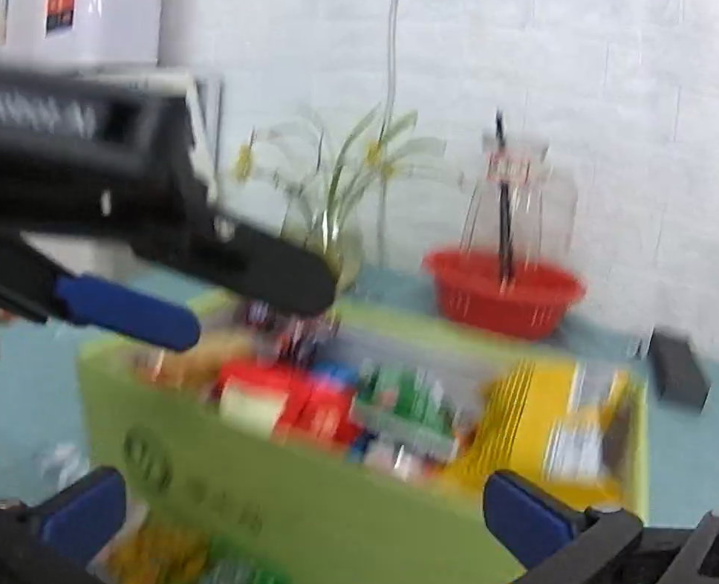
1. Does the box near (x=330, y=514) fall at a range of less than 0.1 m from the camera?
no
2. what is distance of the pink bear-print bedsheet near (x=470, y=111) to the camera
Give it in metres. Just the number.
not in view
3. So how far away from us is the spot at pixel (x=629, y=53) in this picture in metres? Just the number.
0.571
